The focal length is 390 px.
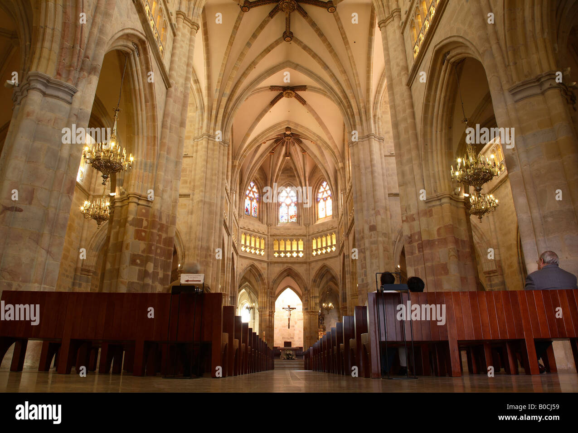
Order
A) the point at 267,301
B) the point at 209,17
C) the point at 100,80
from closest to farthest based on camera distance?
the point at 100,80 < the point at 209,17 < the point at 267,301

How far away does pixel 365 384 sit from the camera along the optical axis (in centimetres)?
336

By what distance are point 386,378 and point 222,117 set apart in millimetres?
16940

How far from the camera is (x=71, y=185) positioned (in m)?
6.22

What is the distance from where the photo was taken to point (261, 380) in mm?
4389

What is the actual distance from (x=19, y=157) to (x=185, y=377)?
4.13m

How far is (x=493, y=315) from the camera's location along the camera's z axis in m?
4.92

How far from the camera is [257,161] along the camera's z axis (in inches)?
1155

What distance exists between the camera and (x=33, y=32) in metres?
6.75

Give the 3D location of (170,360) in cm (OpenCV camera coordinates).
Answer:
(-186, 225, 614)

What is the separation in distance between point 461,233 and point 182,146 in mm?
7694

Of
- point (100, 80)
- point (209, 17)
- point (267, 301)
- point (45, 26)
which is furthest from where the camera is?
point (267, 301)

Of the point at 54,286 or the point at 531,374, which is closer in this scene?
the point at 531,374

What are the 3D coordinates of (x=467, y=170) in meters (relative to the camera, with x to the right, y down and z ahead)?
(4.04, -1.04, 8.92)

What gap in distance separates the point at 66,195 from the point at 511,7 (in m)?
8.26

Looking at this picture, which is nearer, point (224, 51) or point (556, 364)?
point (556, 364)

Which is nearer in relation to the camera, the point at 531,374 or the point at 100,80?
the point at 531,374

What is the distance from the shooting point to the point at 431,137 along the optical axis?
10485 millimetres

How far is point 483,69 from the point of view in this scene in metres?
10.7

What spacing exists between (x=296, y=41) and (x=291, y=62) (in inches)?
56.7

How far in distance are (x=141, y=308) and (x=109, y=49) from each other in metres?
5.93

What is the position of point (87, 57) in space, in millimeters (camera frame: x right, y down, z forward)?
(-3522, -2779, 6857)

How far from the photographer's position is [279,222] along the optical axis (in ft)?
107
